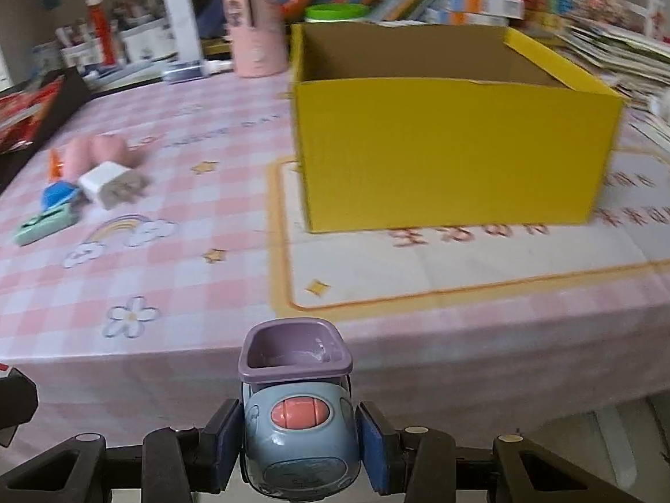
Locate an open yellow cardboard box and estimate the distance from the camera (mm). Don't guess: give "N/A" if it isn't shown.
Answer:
(450, 155), 263 mm
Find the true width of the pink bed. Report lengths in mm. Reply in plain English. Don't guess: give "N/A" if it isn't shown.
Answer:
N/A
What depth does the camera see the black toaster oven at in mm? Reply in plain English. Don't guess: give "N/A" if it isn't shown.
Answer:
N/A
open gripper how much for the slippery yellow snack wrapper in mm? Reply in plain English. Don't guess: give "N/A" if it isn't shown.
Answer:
N/A
